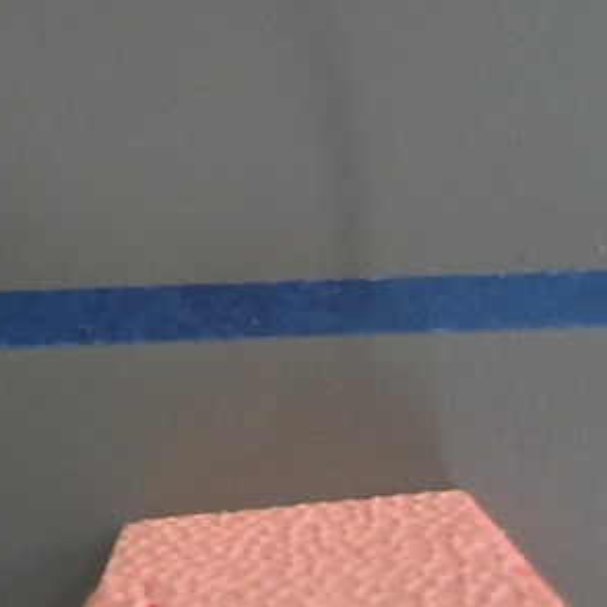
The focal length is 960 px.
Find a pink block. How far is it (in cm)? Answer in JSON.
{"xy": [401, 593], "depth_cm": 12.5}
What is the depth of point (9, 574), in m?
0.17
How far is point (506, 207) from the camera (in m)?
0.17
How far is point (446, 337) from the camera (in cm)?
16.8
